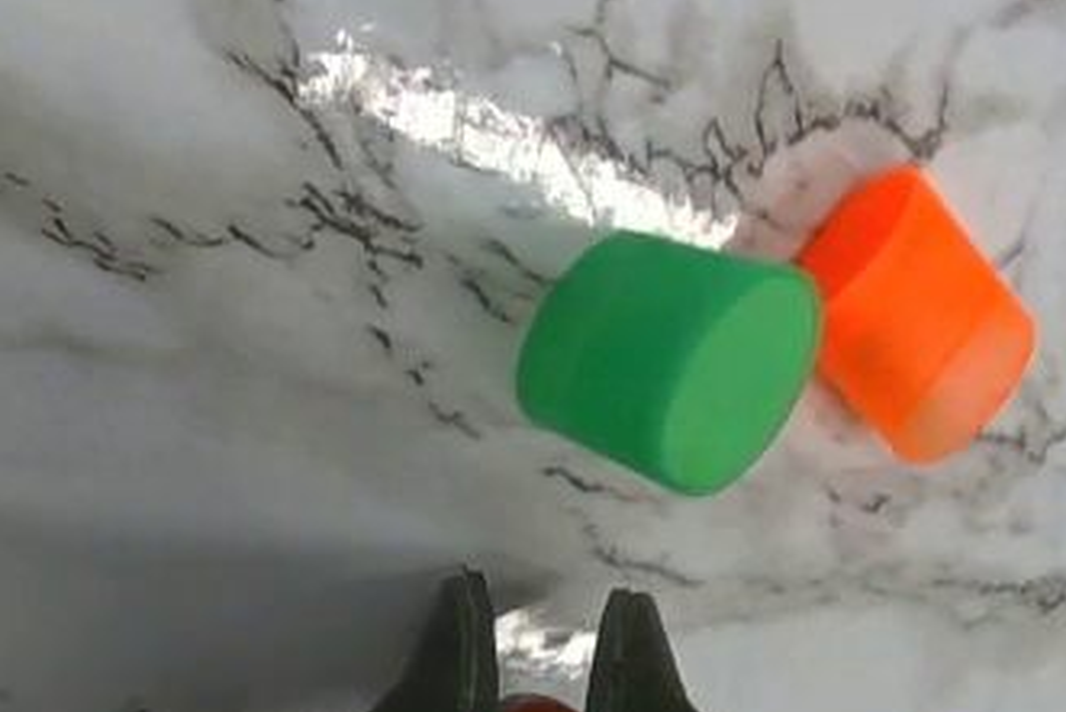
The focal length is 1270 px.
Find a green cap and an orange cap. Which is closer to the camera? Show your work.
Green cap: at (668, 352), depth ≈ 12.5 cm
Orange cap: at (925, 336), depth ≈ 15.9 cm
Depths: 12.5 < 15.9
Closer to the camera: green cap
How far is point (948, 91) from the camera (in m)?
0.169
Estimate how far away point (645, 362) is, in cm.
12.7
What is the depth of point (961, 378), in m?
0.163
